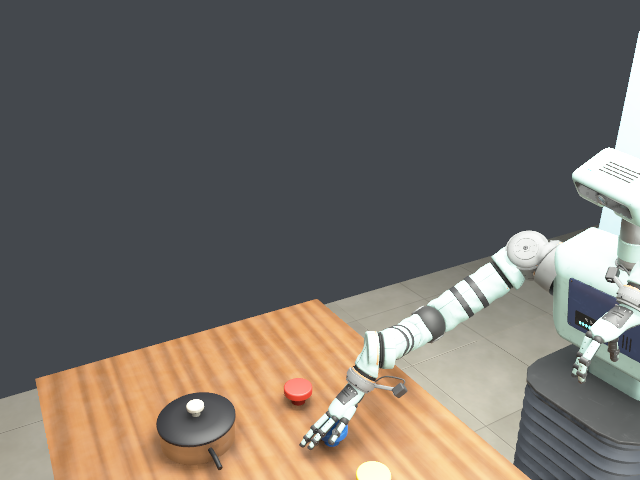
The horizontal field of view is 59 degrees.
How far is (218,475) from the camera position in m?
1.11

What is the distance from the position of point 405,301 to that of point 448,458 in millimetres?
2276

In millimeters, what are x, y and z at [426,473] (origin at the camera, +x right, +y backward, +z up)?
(209, -1110, -459)

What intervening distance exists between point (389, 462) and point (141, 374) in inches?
25.70

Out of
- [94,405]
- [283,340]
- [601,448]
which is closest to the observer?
[601,448]

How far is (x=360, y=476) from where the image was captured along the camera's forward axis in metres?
1.05

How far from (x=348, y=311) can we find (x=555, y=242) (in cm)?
205.0

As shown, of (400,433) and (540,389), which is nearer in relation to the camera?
(400,433)

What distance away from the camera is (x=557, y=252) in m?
1.28

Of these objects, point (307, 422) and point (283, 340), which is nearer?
point (307, 422)

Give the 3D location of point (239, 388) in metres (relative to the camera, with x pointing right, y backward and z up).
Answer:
(-0.193, -1.354, -0.356)

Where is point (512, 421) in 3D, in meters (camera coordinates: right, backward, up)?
(0.831, -2.438, -0.783)

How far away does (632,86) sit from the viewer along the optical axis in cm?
147.7

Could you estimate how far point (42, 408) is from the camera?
1.29 m

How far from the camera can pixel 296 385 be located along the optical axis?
1.30 m

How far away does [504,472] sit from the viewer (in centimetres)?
111.2

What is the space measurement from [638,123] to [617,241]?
41.9 cm

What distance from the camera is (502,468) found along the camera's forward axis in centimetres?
112.2

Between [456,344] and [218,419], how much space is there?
2050mm

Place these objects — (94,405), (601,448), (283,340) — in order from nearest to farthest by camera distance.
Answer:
1. (601,448)
2. (94,405)
3. (283,340)

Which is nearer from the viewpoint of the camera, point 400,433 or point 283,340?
point 400,433

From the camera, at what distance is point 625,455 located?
3.862 feet

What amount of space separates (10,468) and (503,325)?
2461 millimetres
